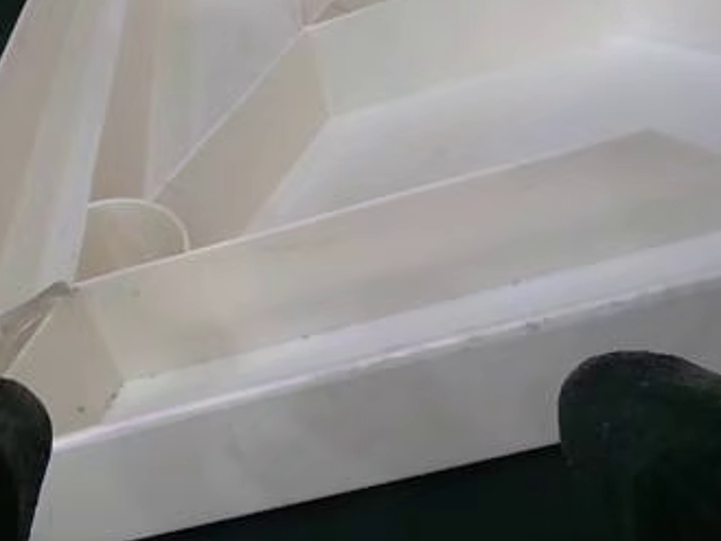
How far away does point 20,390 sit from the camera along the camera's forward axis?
0.310 feet

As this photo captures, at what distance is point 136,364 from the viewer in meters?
0.200

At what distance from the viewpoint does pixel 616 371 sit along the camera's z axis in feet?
0.315

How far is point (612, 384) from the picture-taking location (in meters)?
0.095

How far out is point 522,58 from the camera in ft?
0.963

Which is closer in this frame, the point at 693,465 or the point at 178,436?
the point at 693,465

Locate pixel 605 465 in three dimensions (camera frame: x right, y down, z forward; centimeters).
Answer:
(2.4, 1.9, 9.2)

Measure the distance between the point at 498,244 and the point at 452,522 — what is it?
0.181 feet

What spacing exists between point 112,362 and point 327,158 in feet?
0.350

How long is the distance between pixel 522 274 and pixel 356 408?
45 millimetres

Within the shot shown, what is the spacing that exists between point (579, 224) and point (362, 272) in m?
0.043

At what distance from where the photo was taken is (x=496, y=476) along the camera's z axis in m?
0.182

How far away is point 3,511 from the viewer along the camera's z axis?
0.079 metres

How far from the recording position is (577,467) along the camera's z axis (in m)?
0.099

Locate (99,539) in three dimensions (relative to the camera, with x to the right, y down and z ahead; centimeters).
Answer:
(-5.6, 5.8, 18.7)

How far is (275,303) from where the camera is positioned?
0.192 metres

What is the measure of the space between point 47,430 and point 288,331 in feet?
0.336

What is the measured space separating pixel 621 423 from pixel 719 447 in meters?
0.014

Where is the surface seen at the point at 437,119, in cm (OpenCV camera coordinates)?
(2.3, -4.6, 28.3)
